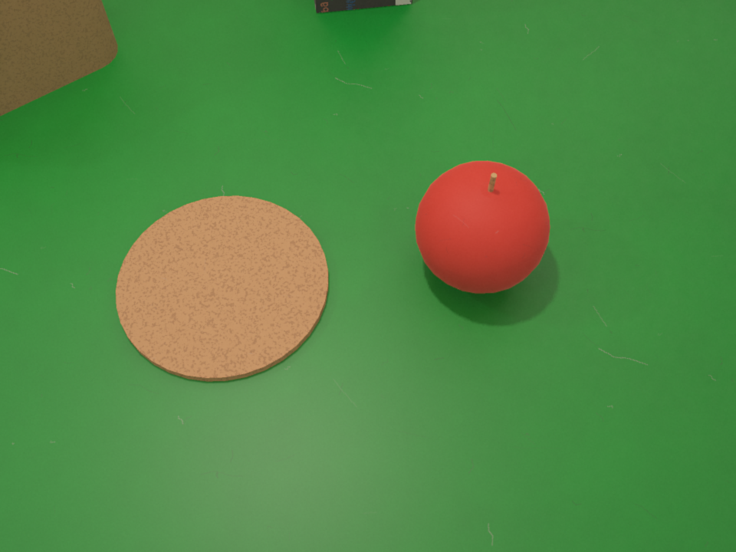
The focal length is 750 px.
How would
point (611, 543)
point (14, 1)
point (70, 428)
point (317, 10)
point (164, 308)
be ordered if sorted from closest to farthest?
point (611, 543) → point (70, 428) → point (164, 308) → point (14, 1) → point (317, 10)

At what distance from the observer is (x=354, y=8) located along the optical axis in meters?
0.471

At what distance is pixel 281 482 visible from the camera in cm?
31.8

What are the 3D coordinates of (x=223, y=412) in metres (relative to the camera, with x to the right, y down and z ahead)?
(-0.064, 0.061, 0.334)

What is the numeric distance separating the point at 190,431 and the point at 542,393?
0.158m

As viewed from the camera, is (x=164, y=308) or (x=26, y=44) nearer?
(x=164, y=308)

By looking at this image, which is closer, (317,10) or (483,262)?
(483,262)

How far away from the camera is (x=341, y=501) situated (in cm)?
31.4

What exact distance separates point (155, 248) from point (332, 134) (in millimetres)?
117

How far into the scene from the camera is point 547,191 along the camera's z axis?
1.309 ft

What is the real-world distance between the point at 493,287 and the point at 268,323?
0.347ft

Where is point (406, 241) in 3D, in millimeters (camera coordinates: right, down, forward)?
(20, -18, 382)

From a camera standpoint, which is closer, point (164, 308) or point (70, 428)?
point (70, 428)

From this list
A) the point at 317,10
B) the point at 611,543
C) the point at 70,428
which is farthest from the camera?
the point at 317,10

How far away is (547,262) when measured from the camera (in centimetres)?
37.6

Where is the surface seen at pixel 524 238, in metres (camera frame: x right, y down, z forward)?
(0.068, -0.016, 0.325)

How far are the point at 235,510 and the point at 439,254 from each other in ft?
0.458

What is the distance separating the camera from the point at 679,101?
0.433 m

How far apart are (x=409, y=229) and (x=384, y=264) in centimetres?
2.5

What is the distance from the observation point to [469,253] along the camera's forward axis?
325mm

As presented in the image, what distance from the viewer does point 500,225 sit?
32.2cm

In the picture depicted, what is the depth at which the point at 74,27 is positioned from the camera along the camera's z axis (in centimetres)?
41.5

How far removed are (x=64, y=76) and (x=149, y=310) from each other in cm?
16.8
